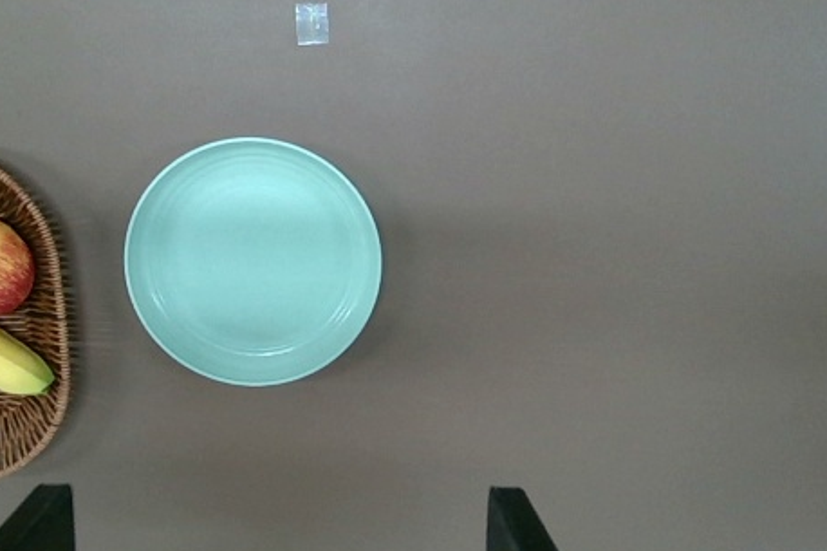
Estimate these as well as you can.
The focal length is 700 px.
- The pale mint-green round plate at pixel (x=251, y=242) is on the left or the right of the end effector?
- Left
- For alignment with the pale mint-green round plate, how much vertical motion in the tool frame does the gripper need in cm?
- Up 2.3 cm
- Does the TCP fall short of the pale mint-green round plate after 68 cm along its heading? (yes/no)
- No
